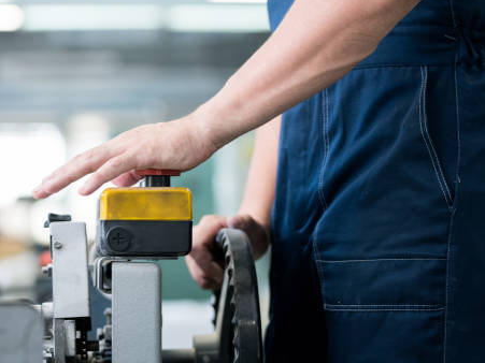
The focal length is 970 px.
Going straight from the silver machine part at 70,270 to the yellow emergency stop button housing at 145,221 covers 3.5 in.
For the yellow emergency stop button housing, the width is 3.6 in.
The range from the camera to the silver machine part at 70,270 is 37.2 in.
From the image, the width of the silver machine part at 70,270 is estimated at 1.3 in.
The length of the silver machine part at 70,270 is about 3.7 in.
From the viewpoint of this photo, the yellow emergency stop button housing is 36.7 in away.
